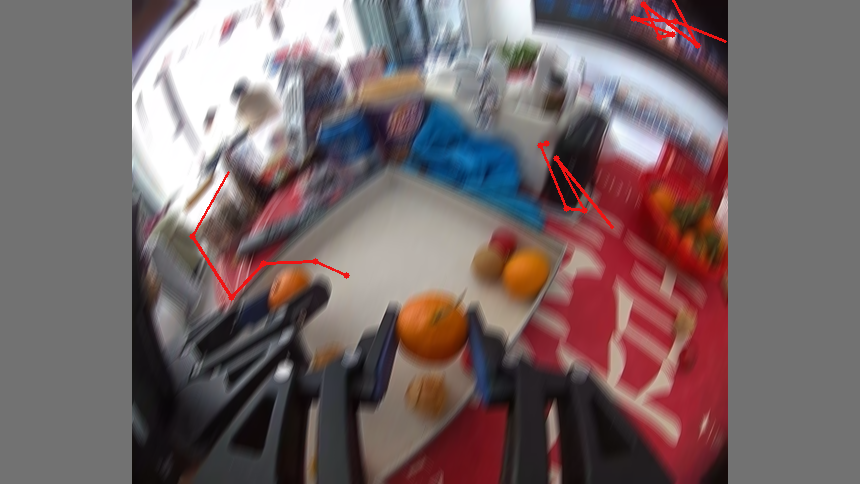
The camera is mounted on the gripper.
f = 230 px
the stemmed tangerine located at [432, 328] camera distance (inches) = 4
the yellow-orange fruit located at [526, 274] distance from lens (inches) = 6
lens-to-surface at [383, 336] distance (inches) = 4
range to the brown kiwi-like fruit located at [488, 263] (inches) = 7
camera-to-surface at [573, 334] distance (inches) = 6
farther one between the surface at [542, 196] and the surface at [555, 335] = surface at [542, 196]
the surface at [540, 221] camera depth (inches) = 8
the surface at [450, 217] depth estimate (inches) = 9
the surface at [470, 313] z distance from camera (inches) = 4
